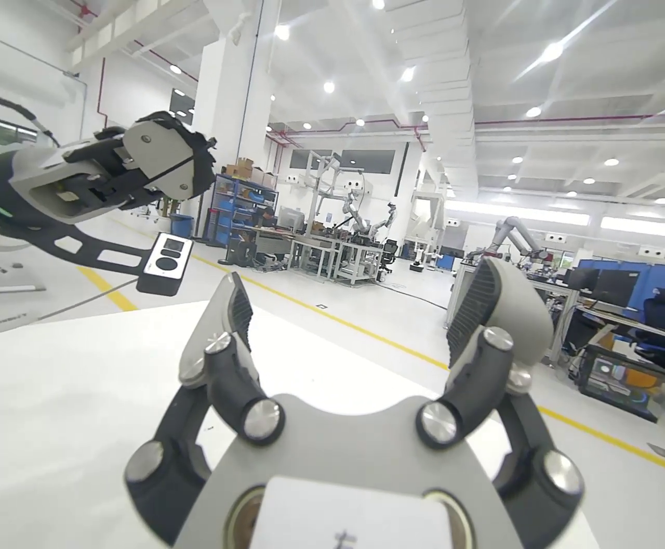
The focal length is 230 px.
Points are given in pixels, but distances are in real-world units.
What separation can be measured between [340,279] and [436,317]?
5.912 ft

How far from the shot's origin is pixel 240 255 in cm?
389.5

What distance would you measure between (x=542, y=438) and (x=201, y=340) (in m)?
0.11

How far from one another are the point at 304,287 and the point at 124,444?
128.60 inches

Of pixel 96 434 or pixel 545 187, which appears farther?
pixel 545 187

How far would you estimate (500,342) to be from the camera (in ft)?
0.24

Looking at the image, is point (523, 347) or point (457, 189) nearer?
point (523, 347)

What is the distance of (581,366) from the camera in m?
2.30

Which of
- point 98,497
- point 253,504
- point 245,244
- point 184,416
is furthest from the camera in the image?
point 245,244

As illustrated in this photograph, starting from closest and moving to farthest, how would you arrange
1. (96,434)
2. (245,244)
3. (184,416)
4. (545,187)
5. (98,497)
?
1. (184,416)
2. (98,497)
3. (96,434)
4. (245,244)
5. (545,187)

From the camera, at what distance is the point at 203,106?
13.449ft

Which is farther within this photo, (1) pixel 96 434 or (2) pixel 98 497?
(1) pixel 96 434

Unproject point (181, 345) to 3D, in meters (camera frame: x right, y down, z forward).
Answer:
(-0.389, 0.202, 0.527)

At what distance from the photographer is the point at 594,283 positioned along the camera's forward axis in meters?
2.83

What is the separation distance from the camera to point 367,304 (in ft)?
11.17

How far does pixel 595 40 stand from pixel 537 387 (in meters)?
4.88

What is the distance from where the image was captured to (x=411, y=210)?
6.78 metres

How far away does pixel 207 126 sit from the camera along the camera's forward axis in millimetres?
4031

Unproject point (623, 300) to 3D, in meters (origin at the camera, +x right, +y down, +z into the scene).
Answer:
(2.739, 0.441, 2.335)

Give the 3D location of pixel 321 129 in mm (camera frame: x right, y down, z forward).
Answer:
(-970, -4037, 7309)

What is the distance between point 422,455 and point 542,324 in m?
0.06

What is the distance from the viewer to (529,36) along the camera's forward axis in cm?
359.4

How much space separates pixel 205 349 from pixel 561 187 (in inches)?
309.56
